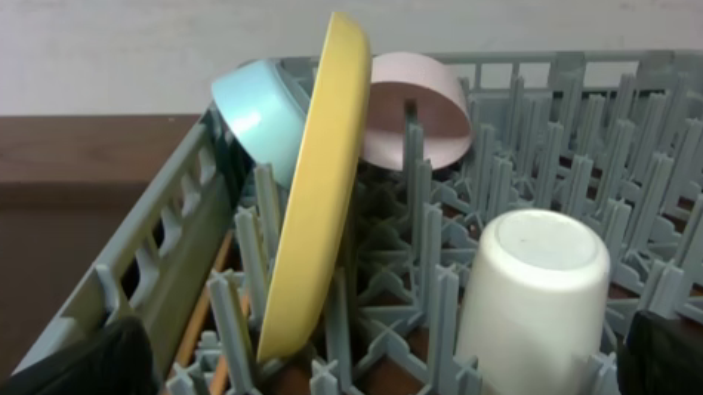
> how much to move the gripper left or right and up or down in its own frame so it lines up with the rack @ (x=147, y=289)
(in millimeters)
Go 124 mm left and 88 mm down.
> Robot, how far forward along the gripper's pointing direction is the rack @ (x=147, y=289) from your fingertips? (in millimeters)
137 mm forward.
